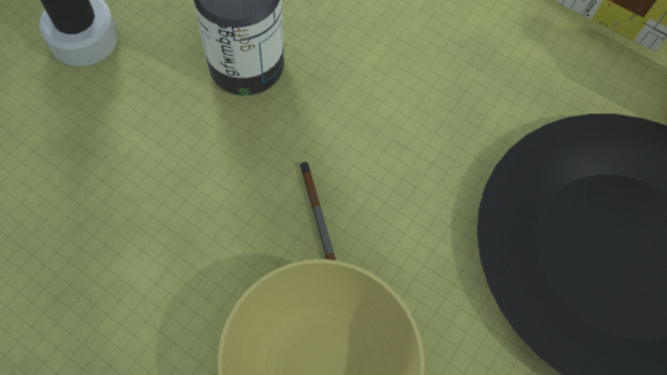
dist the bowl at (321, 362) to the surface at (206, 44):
11 in.
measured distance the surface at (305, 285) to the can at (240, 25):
9 in.
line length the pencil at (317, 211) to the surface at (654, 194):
12 in.
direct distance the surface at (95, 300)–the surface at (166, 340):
3 in.
